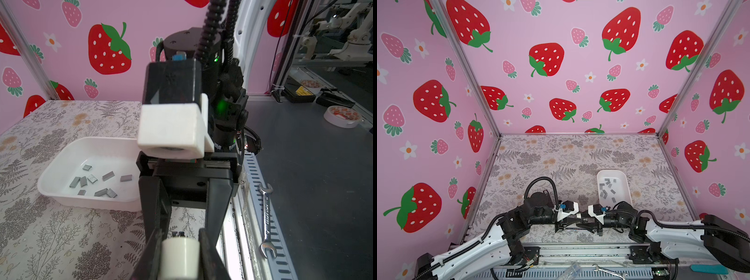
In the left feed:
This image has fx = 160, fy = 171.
Query: how about the floral table seen at [12, 230], is it farther than 0.6 m from the camera
Yes or no?
Result: No.
Query: how about pixel [101, 265], is it farther than 0.17 m from the camera
Yes or no?
Result: Yes.
Query: how about the tray seen at [60, 157], is it farther than 0.2 m from the camera
Yes or no?
Result: Yes.
Query: how about pixel [335, 185], is it farther than 0.8 m from the camera
Yes or no?
Result: No.
Query: how about pixel [31, 185], is it farther than 0.16 m from the camera
Yes or no?
Result: Yes.
